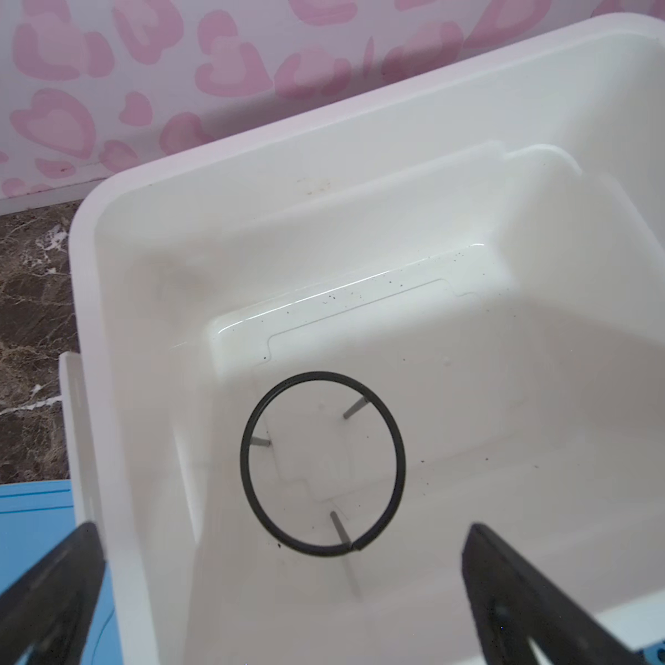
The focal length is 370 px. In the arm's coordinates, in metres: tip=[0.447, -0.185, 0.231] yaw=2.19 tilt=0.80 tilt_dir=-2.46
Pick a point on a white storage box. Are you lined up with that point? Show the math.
White storage box: at (527, 239)
Going straight down, the gripper lands at: (294, 494)
Error right in the picture ≈ 0.190 m
Error up in the picture ≈ 0.177 m
Picture right, in the arm's axes = (cos(yaw), sin(yaw)) = (cos(2.19), sin(2.19)) = (-0.580, 0.814)
Picture up, in the arm's axes = (-sin(yaw), cos(yaw)) = (-0.814, -0.580)
Move = error right * picture right + error up * picture up = 0.190 * (-0.580, 0.814) + 0.177 * (-0.814, -0.580) = (-0.254, 0.052) m
Target = tip + move = (0.447, -0.185) + (-0.254, 0.052) = (0.193, -0.133) m
Length of the move = sqrt((-0.254)^2 + 0.052^2) = 0.259 m
Lined up (within 0.02 m)? 0.259 >= 0.02, so no
